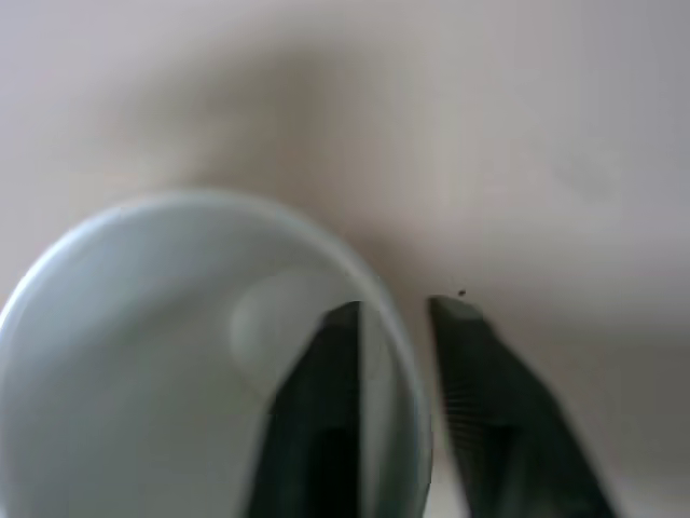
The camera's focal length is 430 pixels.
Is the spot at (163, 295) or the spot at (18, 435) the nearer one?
The spot at (18, 435).
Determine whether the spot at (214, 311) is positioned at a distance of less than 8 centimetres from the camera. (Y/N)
N.
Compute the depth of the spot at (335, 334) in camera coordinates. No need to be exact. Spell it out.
Eight centimetres.
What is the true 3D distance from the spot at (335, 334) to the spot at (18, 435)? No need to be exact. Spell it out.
Seven centimetres.
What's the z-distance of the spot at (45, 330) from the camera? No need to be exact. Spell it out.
Nine centimetres.
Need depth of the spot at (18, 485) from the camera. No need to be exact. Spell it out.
Eight centimetres.
